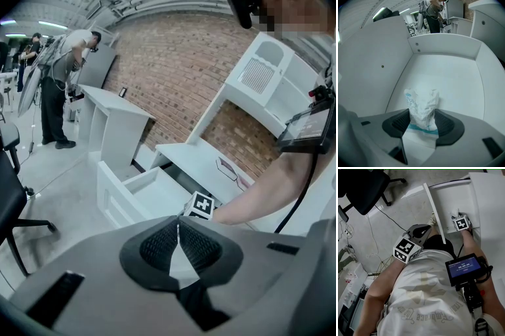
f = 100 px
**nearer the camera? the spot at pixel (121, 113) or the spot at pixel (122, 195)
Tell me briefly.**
The closer one is the spot at pixel (122, 195).

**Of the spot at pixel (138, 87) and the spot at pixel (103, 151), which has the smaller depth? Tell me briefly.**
I'd say the spot at pixel (103, 151).

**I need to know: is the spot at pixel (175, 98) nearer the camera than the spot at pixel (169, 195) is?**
no

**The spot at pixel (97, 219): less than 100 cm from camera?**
yes

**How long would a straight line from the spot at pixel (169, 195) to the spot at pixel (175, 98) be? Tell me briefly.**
About 99.2 cm.

